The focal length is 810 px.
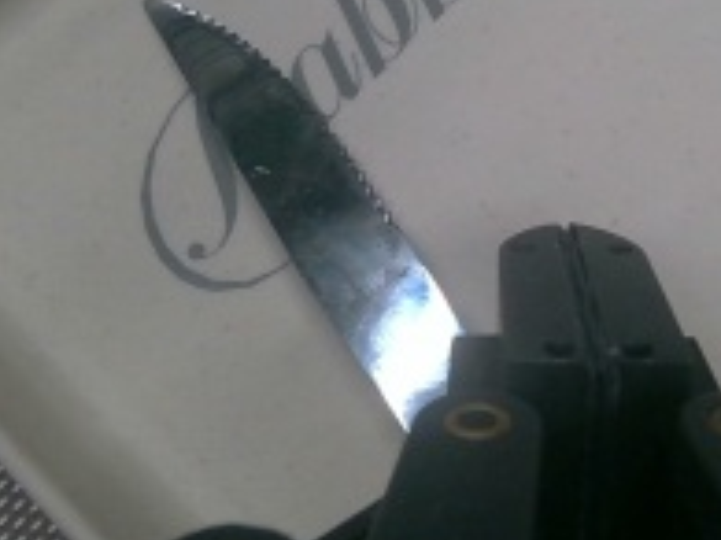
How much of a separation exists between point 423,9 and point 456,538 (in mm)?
95

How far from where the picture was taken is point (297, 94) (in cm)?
12.8

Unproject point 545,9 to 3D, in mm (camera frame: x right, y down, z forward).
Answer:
(30, -42, 125)

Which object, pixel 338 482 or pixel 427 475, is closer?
pixel 427 475

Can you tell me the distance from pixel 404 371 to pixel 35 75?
7.5 centimetres

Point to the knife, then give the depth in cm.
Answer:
(301, 201), 12.3 cm

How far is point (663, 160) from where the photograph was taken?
0.382ft

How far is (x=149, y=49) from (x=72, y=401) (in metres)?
0.06

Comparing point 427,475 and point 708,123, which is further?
point 708,123

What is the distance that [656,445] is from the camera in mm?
72

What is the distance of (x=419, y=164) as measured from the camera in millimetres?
122

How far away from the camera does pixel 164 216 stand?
12.6cm

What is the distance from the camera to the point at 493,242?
0.385ft

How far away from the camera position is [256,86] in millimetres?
129

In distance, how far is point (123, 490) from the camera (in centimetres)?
11.3

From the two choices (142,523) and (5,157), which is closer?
(142,523)

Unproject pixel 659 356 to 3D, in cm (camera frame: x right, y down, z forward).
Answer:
(2.8, 0.8, 7.3)

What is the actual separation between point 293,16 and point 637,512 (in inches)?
3.68
